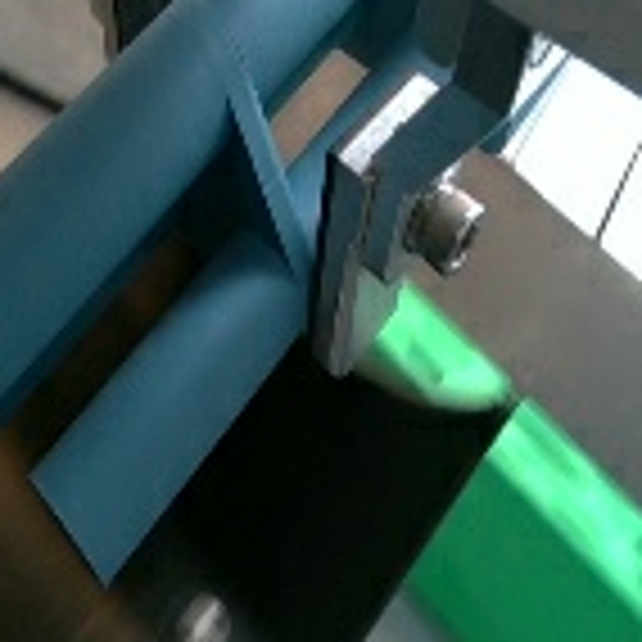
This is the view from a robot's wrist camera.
- the point at x=499, y=621 vs the point at x=323, y=88, which is further away
Options: the point at x=323, y=88 | the point at x=499, y=621
- the point at x=323, y=88
- Is the point at x=517, y=250 located more distant from the camera compared to the point at x=621, y=504?
Options: No | Yes
- Yes
- Distance between the point at x=228, y=287 and the point at x=540, y=327 please
Options: 48 cm | 27 cm
- 48 cm
- Please compare the point at x=540, y=327 and the point at x=228, y=287 and say which is nearer to the camera.
Options: the point at x=540, y=327 | the point at x=228, y=287
- the point at x=228, y=287
- please estimate depth for the point at x=2, y=259
Options: 10 cm | 14 cm
- 10 cm
- So how far is the point at x=517, y=250 from the point at x=621, y=504?
Options: 21 cm | 41 cm
- 21 cm
- The point at x=323, y=88 to the point at x=2, y=259, how far?
Options: 57 cm | 38 cm
- 57 cm
